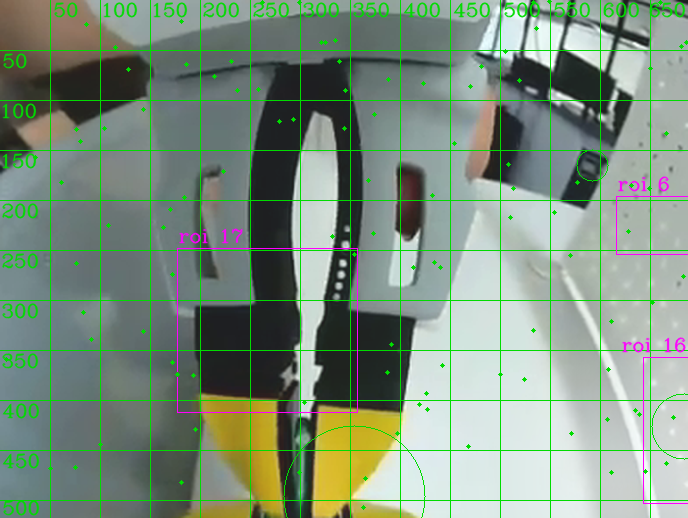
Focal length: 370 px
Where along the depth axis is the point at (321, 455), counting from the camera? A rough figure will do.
Around 82mm.
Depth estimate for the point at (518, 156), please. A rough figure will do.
Around 2320mm.
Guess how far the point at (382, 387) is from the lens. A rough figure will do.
Around 80mm.
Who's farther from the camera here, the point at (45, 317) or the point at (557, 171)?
The point at (557, 171).
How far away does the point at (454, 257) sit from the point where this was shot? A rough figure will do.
Around 80mm.
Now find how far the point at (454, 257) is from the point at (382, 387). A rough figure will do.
Around 33mm.
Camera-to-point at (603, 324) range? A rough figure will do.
Around 337mm.
